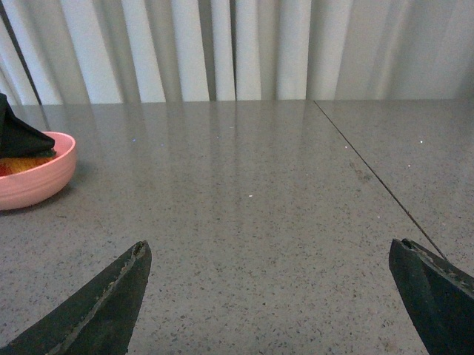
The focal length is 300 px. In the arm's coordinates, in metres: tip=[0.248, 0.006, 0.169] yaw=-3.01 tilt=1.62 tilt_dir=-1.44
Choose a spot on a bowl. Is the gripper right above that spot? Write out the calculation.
Bowl: pixel (33, 178)
Spot straight below the gripper: below the image
Gap right in the image ≈ -0.214 m
Gap up in the image ≈ 0.181 m
Image right, in the arm's axes = (cos(yaw), sin(yaw)) = (cos(-3.01), sin(-3.01)) = (-0.991, -0.131)
Image up, in the arm's axes = (-sin(yaw), cos(yaw)) = (0.131, -0.991)
Move = gap right · image right + gap up · image up = -0.214 · (-0.991, -0.131) + 0.181 · (0.131, -0.991) = (0.236, -0.151) m
Goal = tip + move = (0.248, 0.006) + (0.236, -0.151) = (0.484, -0.145) m
Length of the move = √(0.236² + (-0.151)²) = 0.280 m
Lined up (within 0.02 m)? 0.280 ≥ 0.02, so no
